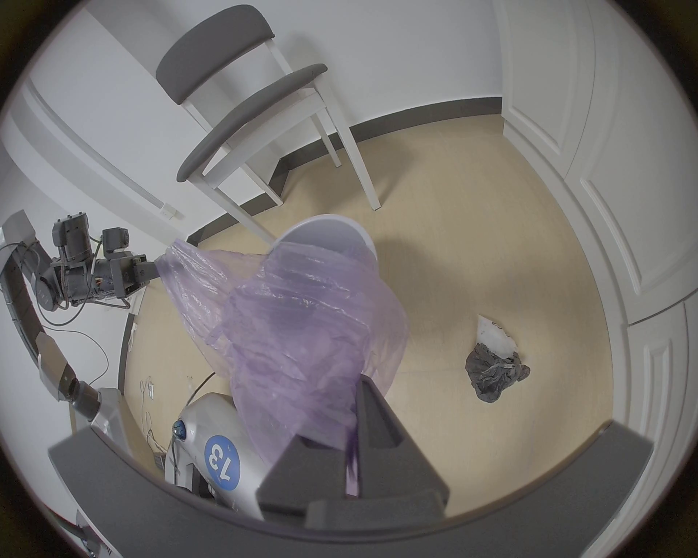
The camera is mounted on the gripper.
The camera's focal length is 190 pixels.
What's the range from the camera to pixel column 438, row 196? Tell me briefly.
I'd estimate 523 mm.
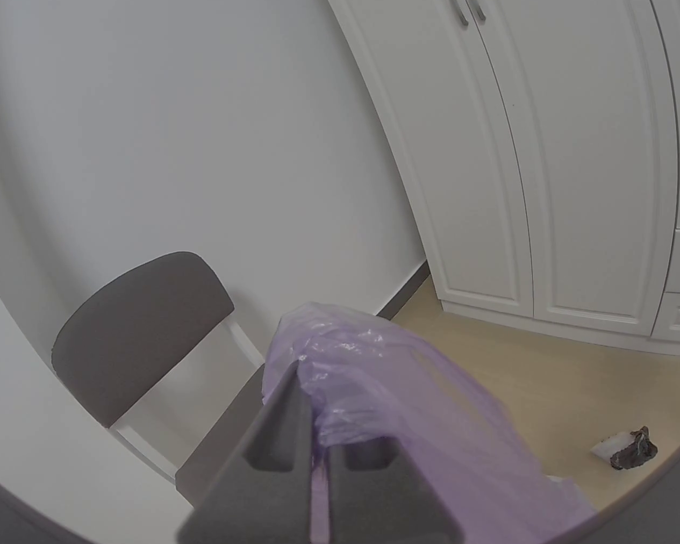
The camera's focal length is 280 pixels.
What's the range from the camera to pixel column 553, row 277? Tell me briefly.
I'd estimate 748 mm.
